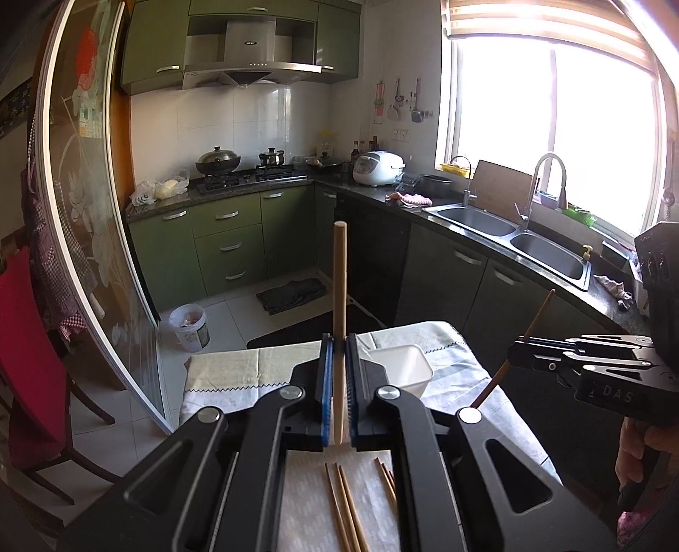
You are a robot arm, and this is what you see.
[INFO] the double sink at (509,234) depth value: 0.963 m.
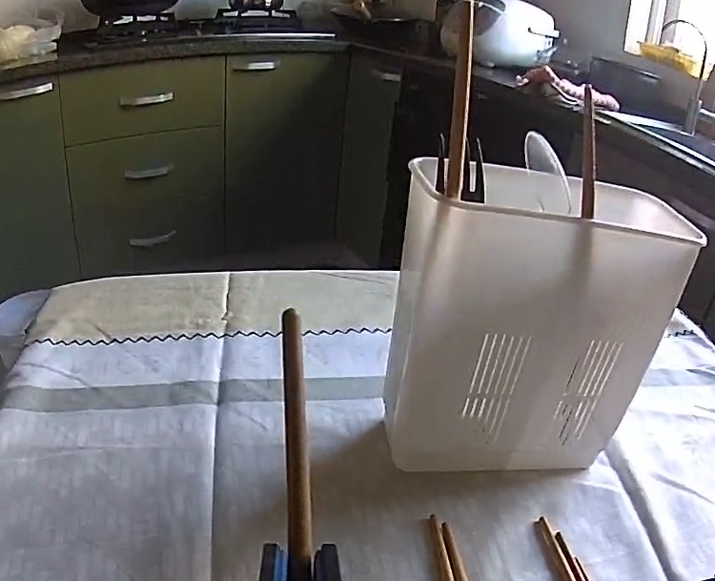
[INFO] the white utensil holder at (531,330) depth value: 0.262 m.
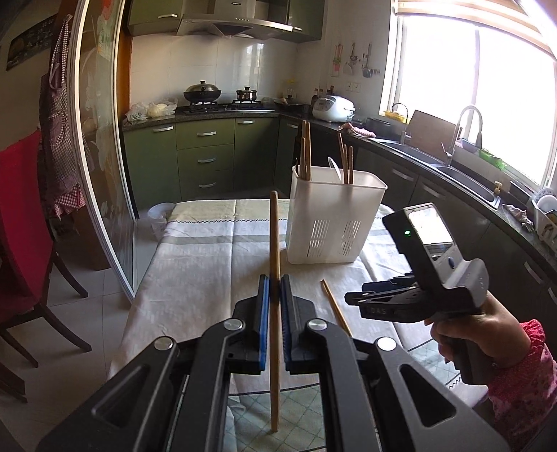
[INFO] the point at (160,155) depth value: 1.416 m.
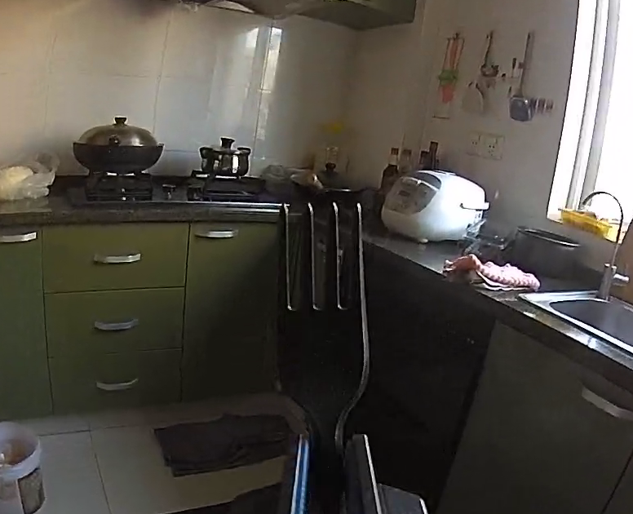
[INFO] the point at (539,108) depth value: 1.514 m.
